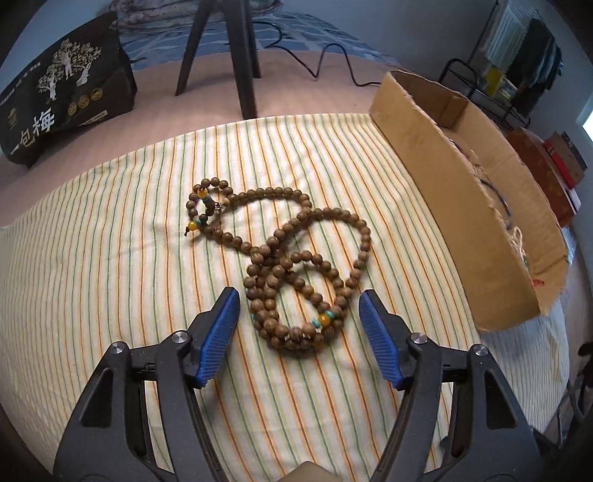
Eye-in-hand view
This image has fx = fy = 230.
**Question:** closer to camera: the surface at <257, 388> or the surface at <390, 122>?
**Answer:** The surface at <257, 388>.

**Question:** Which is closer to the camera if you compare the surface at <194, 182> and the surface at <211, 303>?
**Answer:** The surface at <211, 303>.

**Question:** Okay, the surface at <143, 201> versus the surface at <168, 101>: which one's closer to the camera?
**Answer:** The surface at <143, 201>.

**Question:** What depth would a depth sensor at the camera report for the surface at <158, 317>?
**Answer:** Approx. 10.5 cm.

